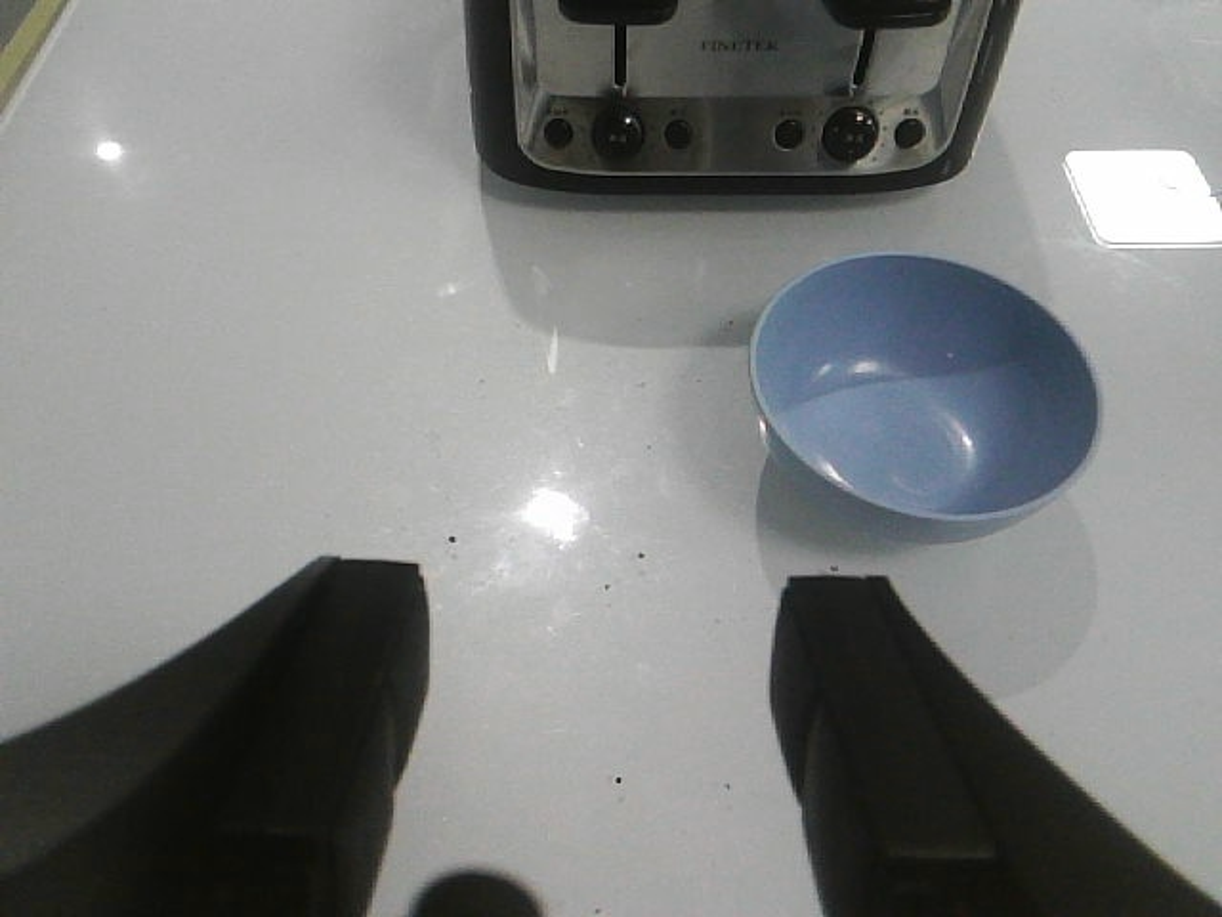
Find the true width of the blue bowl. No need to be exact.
About 5 inches
